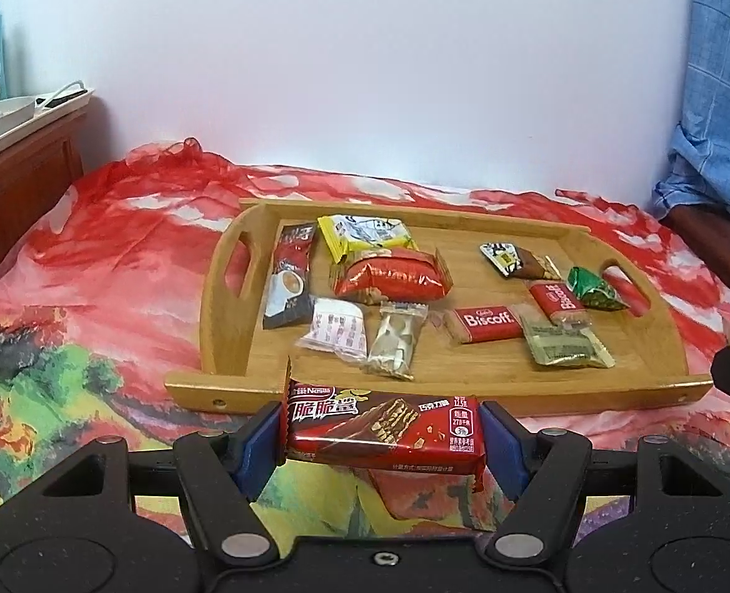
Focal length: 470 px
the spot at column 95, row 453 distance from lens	3.3 inches
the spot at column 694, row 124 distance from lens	22.5 inches
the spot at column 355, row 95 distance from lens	25.0 inches
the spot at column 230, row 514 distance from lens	2.7 inches
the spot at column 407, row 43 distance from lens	23.3 inches
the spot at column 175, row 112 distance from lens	25.0 inches
